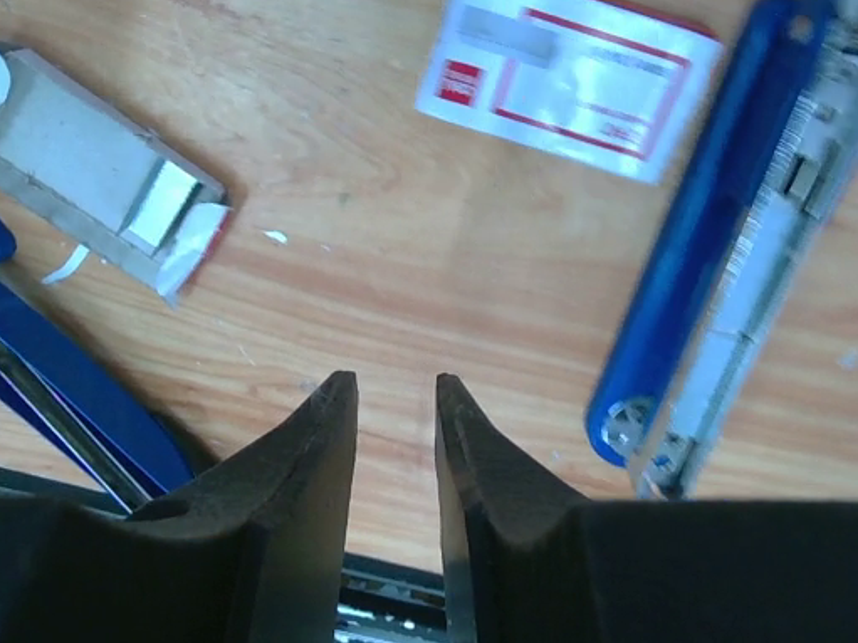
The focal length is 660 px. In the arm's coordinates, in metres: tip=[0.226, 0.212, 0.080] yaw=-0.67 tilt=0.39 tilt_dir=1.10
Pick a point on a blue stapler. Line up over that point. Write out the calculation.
Blue stapler: pixel (821, 54)
Spot straight below the gripper: (420, 269)
Offset right in the image ≈ 0.093 m
Offset up in the image ≈ 0.070 m
Image right, in the arm's axes = (cos(yaw), sin(yaw)) = (cos(-0.67), sin(-0.67)) = (0.784, -0.621)
Image up, in the arm's axes = (-sin(yaw), cos(yaw)) = (0.621, 0.784)
Move = offset right × image right + offset up × image up = 0.093 × (0.784, -0.621) + 0.070 × (0.621, 0.784) = (0.116, -0.003) m
Goal = tip + move = (0.226, 0.212) + (0.116, -0.003) = (0.342, 0.209) m
Distance to move = √(0.116² + (-0.003)²) = 0.116 m
Lined up before moving (within 0.02 m)? 0.116 ≥ 0.02, so no
